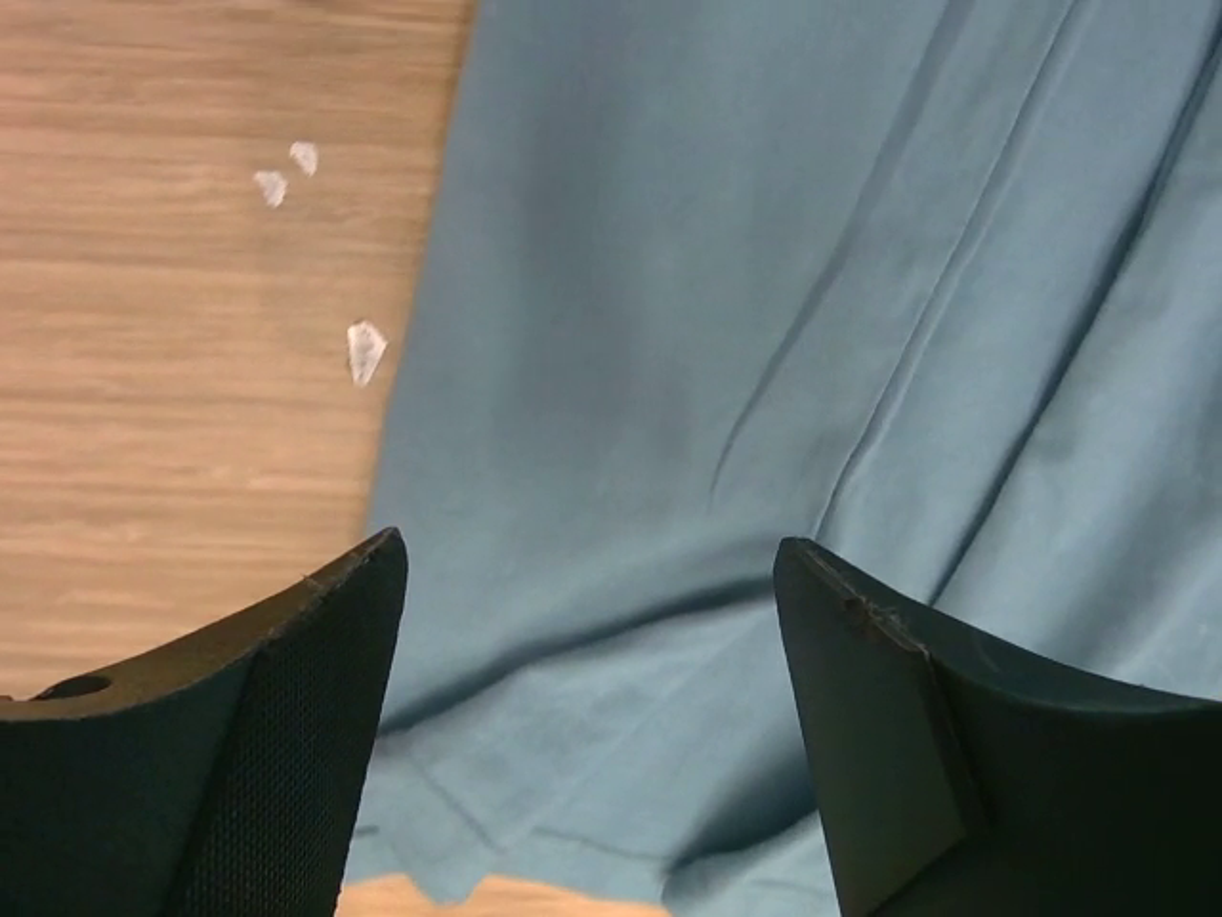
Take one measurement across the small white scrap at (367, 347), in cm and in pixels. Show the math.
Physical size ~ 1.5 cm
Edges: (367, 321), (367, 383)
Size in the image = 383 - 321 = 62 px
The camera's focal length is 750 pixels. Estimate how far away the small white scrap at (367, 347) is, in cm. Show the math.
Distance = focal length * physical size / size in the image = 750 * 1.5 / 62 = 18.1 cm
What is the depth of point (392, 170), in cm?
16.5
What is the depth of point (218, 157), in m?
0.163
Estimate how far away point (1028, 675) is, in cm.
8.0
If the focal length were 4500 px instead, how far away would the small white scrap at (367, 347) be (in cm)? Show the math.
Distance = focal length * physical size / size in the image = 4500 * 1.5 / 62 = 108.9 cm
